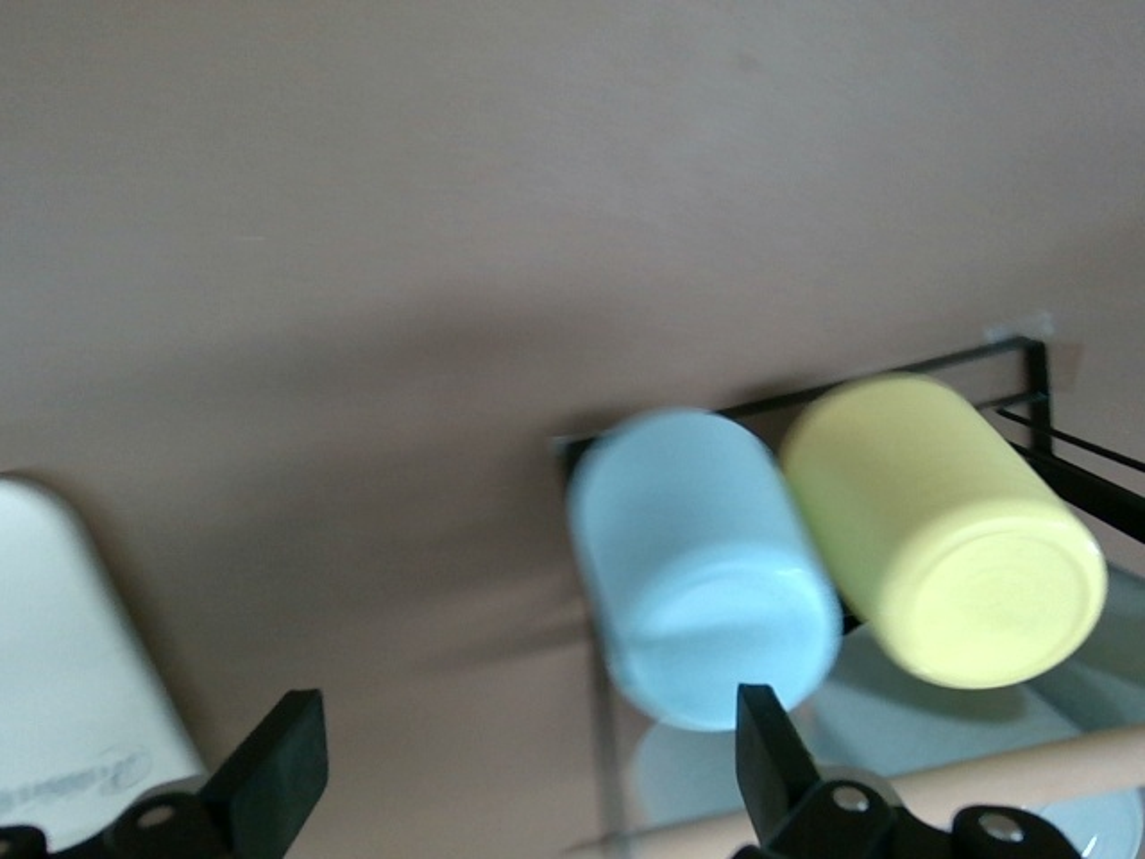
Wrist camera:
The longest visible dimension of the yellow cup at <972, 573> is 0.101 metres.
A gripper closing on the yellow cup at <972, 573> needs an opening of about 0.064 metres.
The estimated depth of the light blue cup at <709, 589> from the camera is 0.192 metres.
